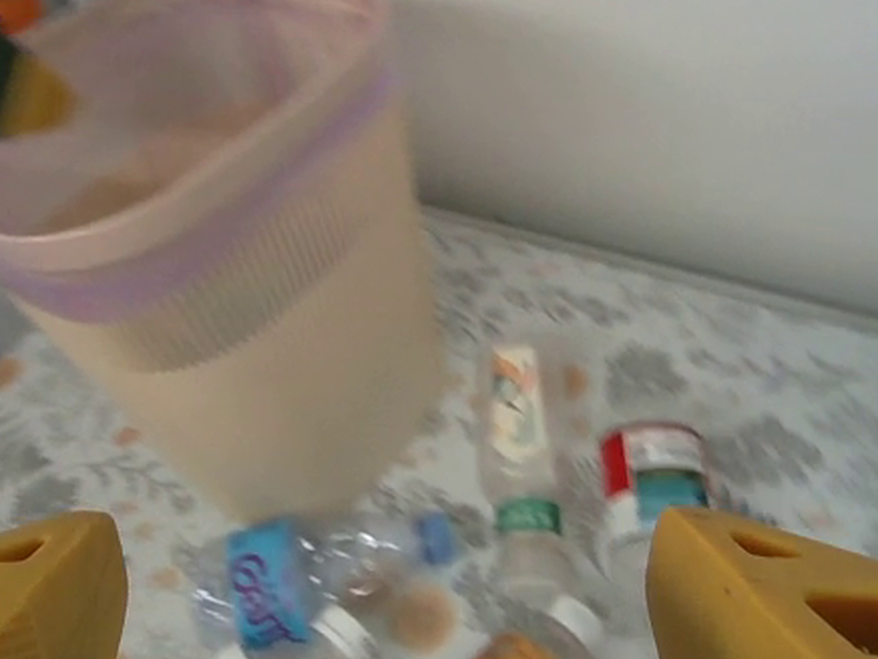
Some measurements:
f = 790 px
required lateral move for the blue cap seen at (x=434, y=529) - Right.
range to the blue cap seen at (x=434, y=529) - 19.2in.
